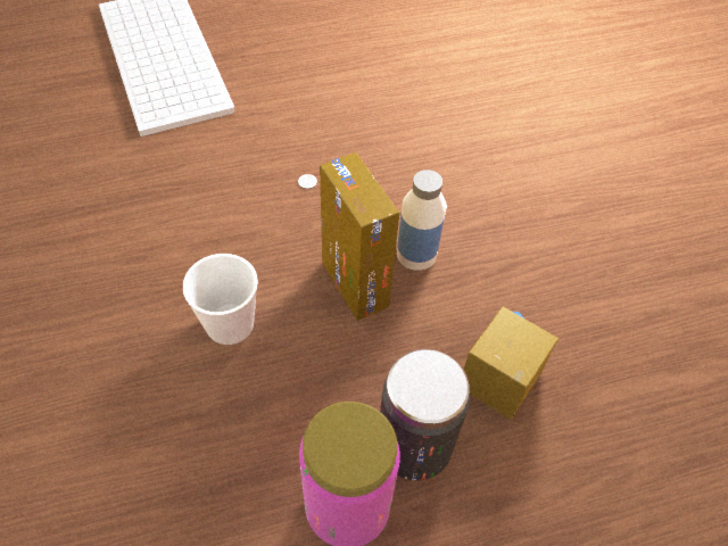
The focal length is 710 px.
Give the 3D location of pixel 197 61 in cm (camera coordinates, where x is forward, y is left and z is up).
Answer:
(99.2, 23.7, 30.0)

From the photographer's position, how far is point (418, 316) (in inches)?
30.53

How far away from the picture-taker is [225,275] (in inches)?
29.12

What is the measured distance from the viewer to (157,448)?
67.7cm

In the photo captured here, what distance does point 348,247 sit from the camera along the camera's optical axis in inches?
27.45

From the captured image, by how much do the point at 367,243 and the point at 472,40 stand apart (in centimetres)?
53.7

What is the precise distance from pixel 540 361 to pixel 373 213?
0.21 meters

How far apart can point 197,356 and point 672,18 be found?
35.06 inches

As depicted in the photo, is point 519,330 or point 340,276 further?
point 340,276

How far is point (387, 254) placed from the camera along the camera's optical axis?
27.35 inches

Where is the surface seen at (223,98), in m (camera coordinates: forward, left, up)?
(0.949, 0.190, 0.237)

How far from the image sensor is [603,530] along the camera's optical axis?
64.8cm

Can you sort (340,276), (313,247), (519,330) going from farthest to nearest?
(313,247)
(340,276)
(519,330)

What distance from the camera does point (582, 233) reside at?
0.85 meters

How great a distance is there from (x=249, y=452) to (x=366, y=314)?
0.634 feet

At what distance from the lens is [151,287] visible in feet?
2.58

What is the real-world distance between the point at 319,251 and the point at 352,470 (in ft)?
1.15

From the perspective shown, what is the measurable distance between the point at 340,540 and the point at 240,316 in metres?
0.23

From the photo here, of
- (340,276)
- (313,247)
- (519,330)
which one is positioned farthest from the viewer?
(313,247)

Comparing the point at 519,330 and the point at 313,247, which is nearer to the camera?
the point at 519,330

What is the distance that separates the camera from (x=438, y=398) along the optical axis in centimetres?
57.5

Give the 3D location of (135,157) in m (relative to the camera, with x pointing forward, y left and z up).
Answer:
(0.903, 0.296, 0.150)
